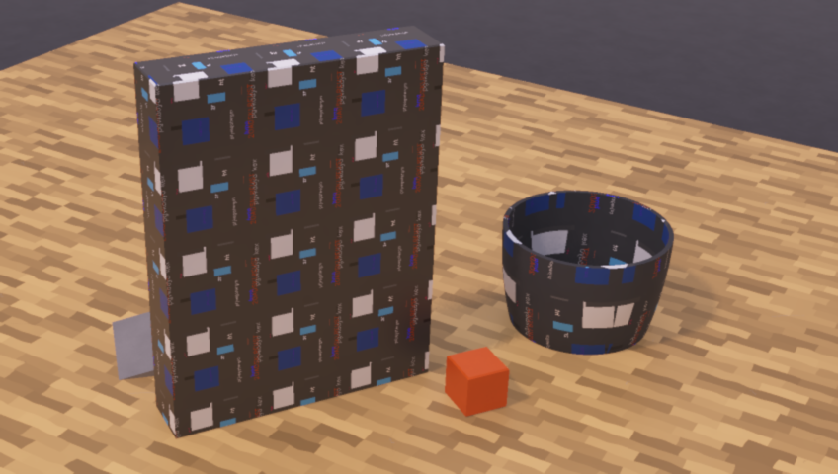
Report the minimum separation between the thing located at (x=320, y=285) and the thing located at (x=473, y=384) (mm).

25

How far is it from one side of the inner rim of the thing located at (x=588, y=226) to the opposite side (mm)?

113

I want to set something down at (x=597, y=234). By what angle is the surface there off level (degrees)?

84

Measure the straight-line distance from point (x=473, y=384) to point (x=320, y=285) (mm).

116

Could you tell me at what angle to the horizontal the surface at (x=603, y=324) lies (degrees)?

81

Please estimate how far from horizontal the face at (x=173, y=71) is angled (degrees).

0

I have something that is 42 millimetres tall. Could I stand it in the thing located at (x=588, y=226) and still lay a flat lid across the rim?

yes

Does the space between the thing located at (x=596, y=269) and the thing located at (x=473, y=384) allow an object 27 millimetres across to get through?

yes

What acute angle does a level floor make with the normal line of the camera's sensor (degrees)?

28

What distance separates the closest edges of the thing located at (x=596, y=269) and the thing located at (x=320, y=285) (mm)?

74

